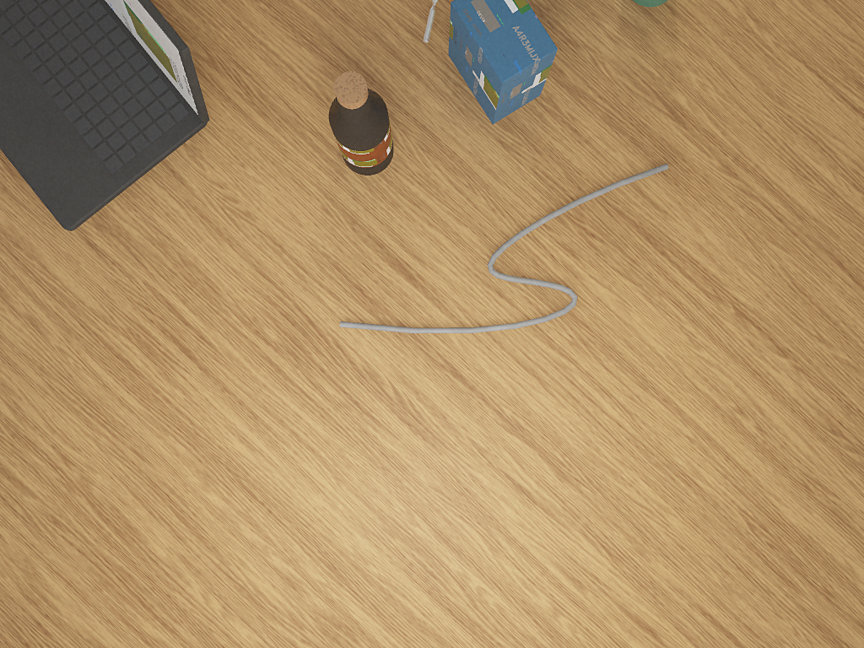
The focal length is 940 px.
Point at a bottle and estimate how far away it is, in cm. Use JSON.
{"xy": [360, 125], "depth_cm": 91.6}
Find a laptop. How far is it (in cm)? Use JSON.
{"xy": [92, 98], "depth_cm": 107.8}
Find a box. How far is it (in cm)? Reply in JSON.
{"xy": [499, 52], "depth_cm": 93.7}
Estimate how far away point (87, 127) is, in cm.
107.5
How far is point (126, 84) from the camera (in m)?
1.08
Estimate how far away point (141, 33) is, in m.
1.02
